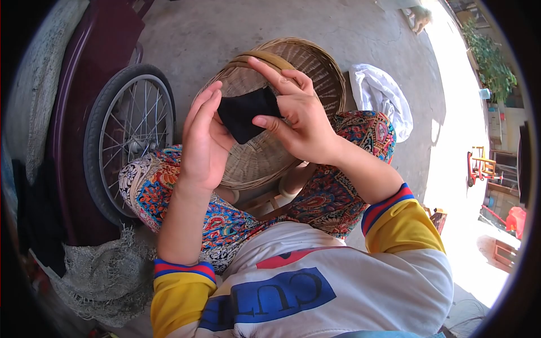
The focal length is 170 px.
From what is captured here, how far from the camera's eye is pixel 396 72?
753 millimetres

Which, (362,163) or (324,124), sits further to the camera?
(362,163)

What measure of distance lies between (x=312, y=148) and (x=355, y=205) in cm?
23.1

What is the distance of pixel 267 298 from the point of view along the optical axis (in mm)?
186

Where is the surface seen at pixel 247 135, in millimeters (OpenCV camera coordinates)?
(-24, -36, 206)

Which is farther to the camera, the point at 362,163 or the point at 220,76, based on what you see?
the point at 220,76

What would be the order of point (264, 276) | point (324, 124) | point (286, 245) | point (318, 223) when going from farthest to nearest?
point (318, 223) → point (286, 245) → point (264, 276) → point (324, 124)

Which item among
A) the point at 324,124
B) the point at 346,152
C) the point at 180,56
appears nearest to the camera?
the point at 324,124

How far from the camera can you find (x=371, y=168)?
0.742 feet

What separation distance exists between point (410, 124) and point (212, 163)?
0.957 metres

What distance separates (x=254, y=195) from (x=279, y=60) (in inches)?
20.78

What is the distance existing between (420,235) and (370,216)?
0.114 m

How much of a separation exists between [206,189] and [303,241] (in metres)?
0.232

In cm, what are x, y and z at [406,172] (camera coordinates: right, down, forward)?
(89.0, 4.5, 84.8)

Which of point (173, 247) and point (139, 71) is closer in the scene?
point (173, 247)

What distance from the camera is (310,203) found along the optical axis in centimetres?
39.4

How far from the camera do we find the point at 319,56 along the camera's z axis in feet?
1.567

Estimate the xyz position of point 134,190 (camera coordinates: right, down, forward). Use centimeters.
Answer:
(-22.3, 4.2, 22.5)

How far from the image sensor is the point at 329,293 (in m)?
0.165

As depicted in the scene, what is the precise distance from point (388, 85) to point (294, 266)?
82.0 cm

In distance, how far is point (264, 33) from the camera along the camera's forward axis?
2.063ft

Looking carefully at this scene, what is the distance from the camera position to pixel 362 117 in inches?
12.44

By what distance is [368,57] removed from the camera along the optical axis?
0.712m
